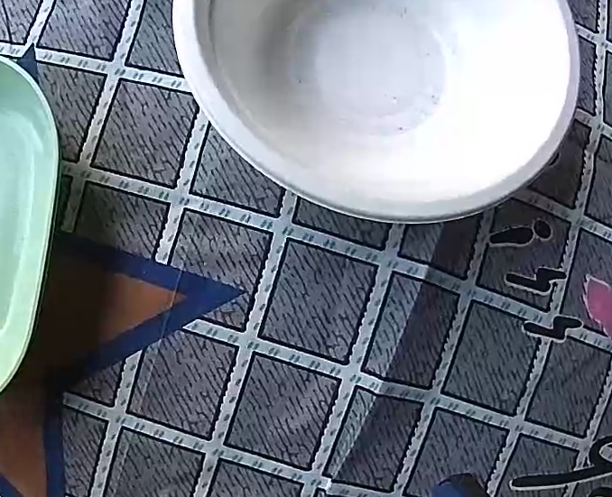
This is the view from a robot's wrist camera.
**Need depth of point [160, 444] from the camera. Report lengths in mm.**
190 millimeters

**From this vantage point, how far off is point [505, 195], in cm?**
15.6 centimeters

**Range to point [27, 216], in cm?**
18.3 centimeters

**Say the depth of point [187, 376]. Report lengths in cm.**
19.2 centimeters

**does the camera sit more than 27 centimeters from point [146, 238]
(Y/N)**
N

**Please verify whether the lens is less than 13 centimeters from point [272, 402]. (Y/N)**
N

